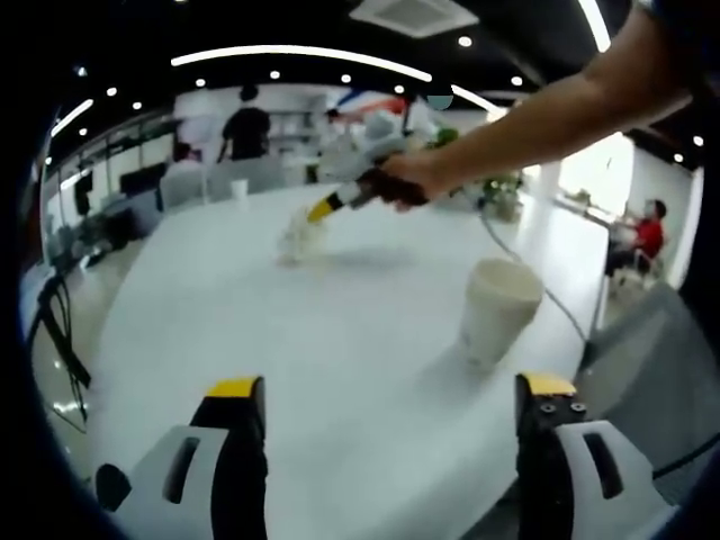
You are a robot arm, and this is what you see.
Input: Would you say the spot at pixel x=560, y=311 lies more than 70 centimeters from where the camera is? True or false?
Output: false
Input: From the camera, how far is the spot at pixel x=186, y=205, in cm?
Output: about 139.3 centimeters
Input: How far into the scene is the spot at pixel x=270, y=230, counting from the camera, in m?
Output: about 0.545 meters
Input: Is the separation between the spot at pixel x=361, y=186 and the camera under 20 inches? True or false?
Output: true
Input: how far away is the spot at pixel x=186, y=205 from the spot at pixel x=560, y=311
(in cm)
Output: about 228.2 centimeters
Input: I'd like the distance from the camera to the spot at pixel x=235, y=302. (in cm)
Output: about 29.8 centimeters
